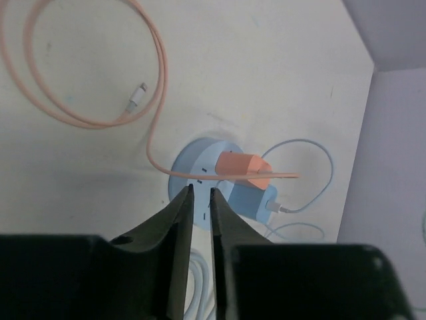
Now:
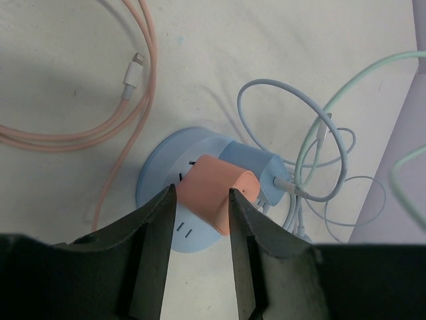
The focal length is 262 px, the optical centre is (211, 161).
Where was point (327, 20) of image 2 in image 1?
[246, 46]
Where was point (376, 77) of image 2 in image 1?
[324, 86]
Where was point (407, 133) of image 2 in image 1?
[376, 132]
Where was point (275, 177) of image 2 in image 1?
moved
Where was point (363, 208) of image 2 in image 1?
[347, 211]
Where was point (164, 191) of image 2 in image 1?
on the gripper
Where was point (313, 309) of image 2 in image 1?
on the gripper
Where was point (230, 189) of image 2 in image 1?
on the gripper
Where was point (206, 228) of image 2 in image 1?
hidden
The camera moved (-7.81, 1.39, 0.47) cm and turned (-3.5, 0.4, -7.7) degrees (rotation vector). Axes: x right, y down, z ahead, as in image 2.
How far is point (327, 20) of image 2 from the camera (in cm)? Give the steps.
Match in image 1: (246, 46)
Lens distortion: small
Without the rotation = (246, 46) rotated by (3.5, -0.4, 7.7) degrees = (262, 32)
Disparity in x = 262 - 327 = -65 px
Pixels from centre = 262 - 211 = 51 px
Depth = (focal length × move right - pixels from centre × move ahead) / disparity = (262 × (-7.81) - 51 × 0.47) / (-65) = (-2046.22 - 23.97) / (-65) = -2070.19 / (-65) = 31.8 cm
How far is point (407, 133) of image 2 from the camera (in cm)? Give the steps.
Match in image 1: (376, 132)
Lens distortion: small
Without the rotation = (376, 132) rotated by (3.5, -0.4, 7.7) degrees = (378, 138)
Disparity in x = 378 - 407 = -29 px
Pixels from centre = 378 - 211 = 167 px
Depth = (focal length × move right - pixels from centre × move ahead) / disparity = (262 × (-7.81) - 167 × 0.47) / (-29) = (-2046.22 - 78.49) / (-29) = -2124.71 / (-29) = 73.3 cm
